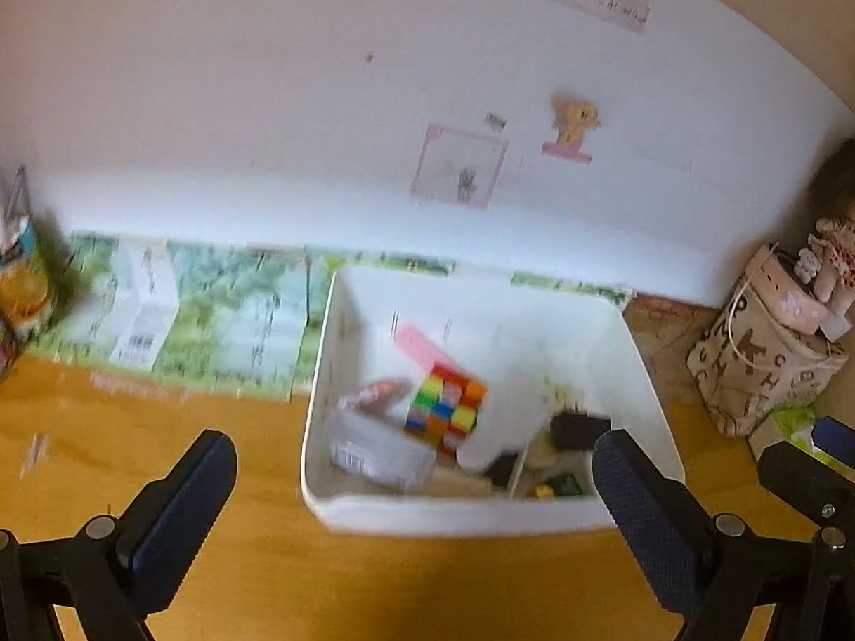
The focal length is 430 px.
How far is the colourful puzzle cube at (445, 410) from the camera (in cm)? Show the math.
True span ≈ 5.7 cm
Endpoints: (416, 394), (475, 426)
Span in pixels = √((475 − 416)² + (426 − 394)²) = 67 px
Depth = focal length × true span / span in pixels = 430 × 5.7 / 67 = 36.6 cm
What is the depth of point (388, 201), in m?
0.385
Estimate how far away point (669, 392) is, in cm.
48.8
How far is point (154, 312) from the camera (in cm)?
44.3
